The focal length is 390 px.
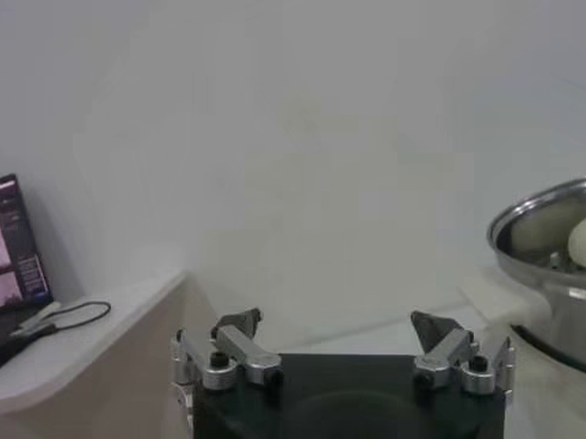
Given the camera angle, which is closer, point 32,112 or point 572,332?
point 572,332

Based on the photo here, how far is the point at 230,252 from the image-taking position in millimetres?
730

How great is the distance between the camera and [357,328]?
71.0 cm

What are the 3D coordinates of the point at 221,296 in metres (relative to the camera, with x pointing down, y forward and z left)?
(0.145, 0.752, 0.134)

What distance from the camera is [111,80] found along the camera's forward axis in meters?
0.702

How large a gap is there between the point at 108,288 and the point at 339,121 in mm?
542

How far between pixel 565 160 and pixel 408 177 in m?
0.244

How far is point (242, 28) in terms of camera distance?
643 mm

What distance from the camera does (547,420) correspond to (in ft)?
1.089

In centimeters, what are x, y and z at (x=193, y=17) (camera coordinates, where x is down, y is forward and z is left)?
(-33.0, 65.4, 16.1)

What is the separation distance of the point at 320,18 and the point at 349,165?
23.5cm

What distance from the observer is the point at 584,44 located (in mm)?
541

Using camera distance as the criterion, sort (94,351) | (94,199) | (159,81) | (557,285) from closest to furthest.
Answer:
(557,285), (94,351), (159,81), (94,199)

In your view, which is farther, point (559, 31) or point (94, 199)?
point (94, 199)

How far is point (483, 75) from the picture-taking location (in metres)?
0.584

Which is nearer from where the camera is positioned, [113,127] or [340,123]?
[340,123]

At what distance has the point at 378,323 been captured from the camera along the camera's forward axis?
2.297 ft

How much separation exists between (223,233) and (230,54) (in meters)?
0.306

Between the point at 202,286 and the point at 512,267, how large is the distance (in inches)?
22.71

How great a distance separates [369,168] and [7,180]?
64.0 centimetres

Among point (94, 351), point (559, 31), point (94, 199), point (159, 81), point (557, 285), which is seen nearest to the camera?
point (557, 285)

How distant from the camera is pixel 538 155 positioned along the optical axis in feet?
1.943

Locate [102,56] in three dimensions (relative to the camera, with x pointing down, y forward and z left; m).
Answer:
(-0.279, 0.695, 0.326)
